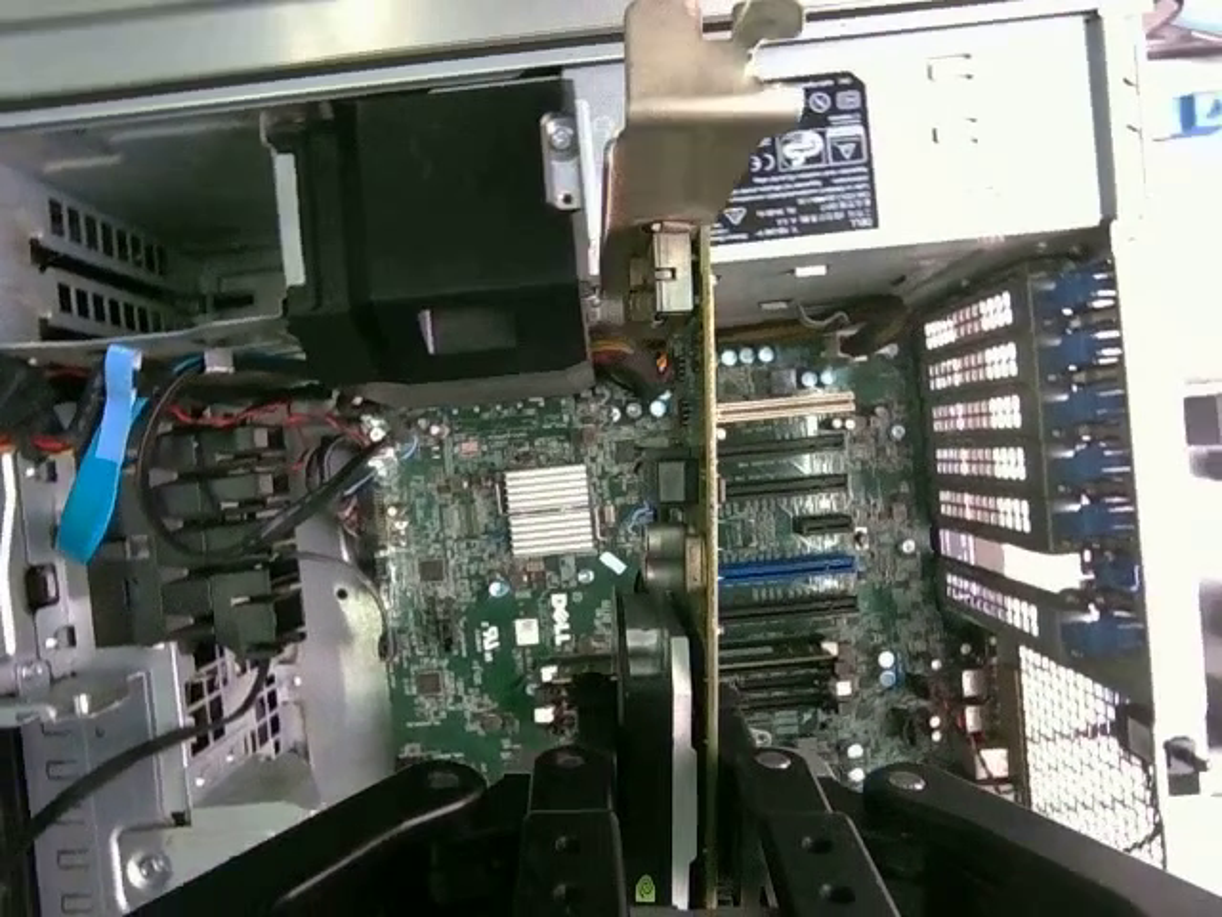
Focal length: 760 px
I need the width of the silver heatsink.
4.1 cm
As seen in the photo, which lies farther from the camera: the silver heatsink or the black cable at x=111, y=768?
the silver heatsink
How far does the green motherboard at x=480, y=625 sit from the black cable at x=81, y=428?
19.8 cm
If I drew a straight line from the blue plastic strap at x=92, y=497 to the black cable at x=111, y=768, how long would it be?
13.4 cm
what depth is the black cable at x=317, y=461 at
38.0 cm
